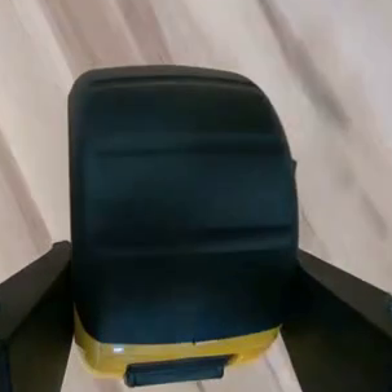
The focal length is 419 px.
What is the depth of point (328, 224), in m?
0.206
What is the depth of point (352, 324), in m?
0.070
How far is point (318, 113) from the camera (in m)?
0.204
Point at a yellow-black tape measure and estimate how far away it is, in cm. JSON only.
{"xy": [180, 207], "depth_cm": 8.3}
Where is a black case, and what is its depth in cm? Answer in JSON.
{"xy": [89, 274], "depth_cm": 8.2}
